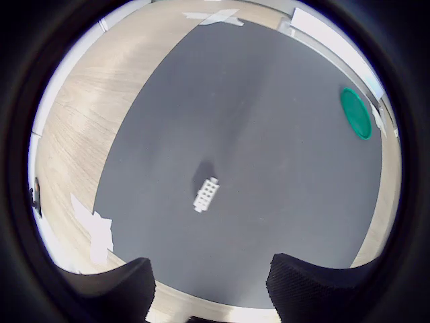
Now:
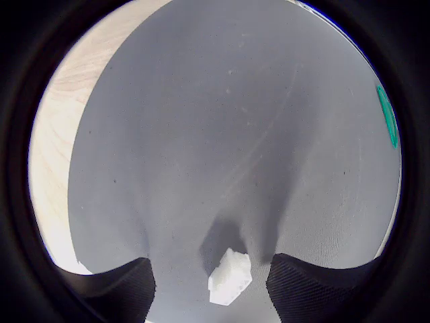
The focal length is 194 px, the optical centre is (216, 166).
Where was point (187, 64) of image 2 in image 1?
[192, 89]
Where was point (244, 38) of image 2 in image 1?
[222, 73]
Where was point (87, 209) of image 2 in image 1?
[125, 161]
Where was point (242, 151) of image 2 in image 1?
[215, 130]
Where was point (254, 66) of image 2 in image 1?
[225, 90]
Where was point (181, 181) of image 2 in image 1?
[185, 142]
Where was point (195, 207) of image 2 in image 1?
[191, 155]
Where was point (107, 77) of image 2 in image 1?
[147, 89]
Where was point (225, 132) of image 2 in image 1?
[208, 121]
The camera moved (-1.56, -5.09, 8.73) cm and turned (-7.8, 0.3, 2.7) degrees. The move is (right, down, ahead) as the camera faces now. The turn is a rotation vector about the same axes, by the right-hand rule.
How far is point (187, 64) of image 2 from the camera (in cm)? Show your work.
Match in image 1: (192, 89)
Lens distortion: too large to triangulate
Estimated depth ≈ 8.1 cm
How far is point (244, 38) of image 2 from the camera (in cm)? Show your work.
Match in image 1: (222, 73)
Lens distortion: too large to triangulate
Estimated depth ≈ 8.1 cm
